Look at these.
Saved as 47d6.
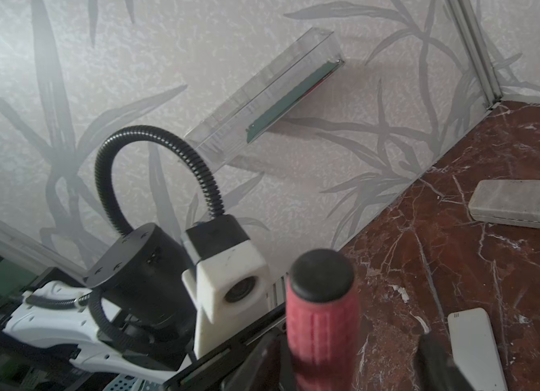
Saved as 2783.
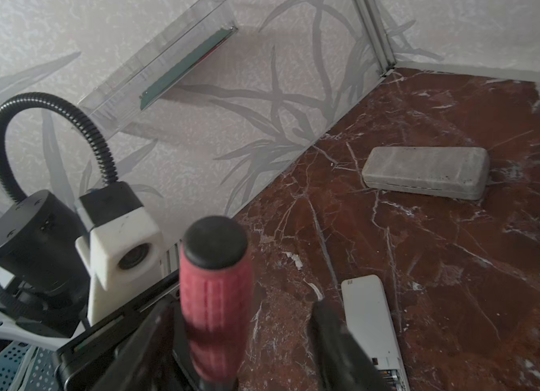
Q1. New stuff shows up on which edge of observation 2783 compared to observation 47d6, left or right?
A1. right

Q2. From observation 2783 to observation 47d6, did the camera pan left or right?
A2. left

